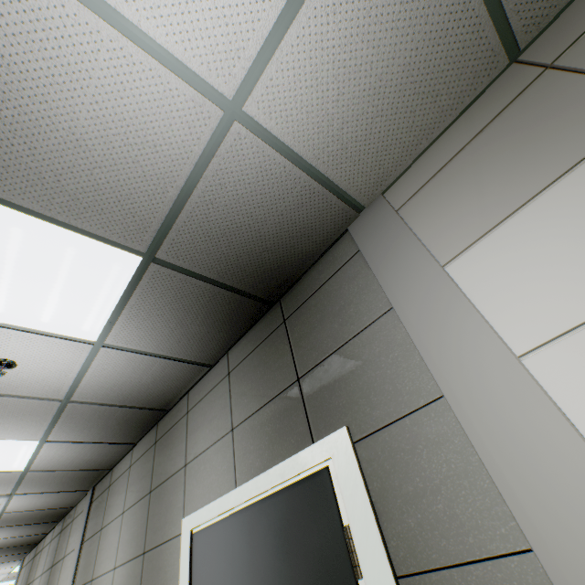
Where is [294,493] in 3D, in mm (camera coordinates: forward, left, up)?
(1606, -13, -1102)

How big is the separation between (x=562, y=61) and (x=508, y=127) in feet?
1.00

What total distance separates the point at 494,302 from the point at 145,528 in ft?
11.9

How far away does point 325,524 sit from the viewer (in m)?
1.40

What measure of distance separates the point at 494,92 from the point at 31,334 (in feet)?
10.6

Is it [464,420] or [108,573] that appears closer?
[464,420]

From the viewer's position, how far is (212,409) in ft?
8.63

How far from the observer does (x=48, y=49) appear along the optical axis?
3.57 ft

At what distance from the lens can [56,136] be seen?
1.28m

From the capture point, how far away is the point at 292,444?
175 cm

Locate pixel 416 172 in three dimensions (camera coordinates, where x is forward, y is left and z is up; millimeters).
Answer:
(1707, -723, 701)

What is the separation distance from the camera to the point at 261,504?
177 cm

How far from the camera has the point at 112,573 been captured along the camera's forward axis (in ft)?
10.2

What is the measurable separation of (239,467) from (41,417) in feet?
7.43

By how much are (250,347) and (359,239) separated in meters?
1.28

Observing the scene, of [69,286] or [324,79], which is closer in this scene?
[324,79]

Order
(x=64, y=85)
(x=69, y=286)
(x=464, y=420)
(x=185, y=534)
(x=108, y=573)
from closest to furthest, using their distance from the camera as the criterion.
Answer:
1. (x=464, y=420)
2. (x=64, y=85)
3. (x=69, y=286)
4. (x=185, y=534)
5. (x=108, y=573)

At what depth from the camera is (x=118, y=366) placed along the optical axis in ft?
8.36

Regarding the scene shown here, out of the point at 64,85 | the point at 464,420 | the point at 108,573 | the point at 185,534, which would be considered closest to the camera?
the point at 464,420

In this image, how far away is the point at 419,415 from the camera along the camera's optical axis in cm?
126

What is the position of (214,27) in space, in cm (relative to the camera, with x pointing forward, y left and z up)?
(114, 30, 103)

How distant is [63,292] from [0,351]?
2.72ft

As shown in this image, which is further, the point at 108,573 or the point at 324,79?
the point at 108,573
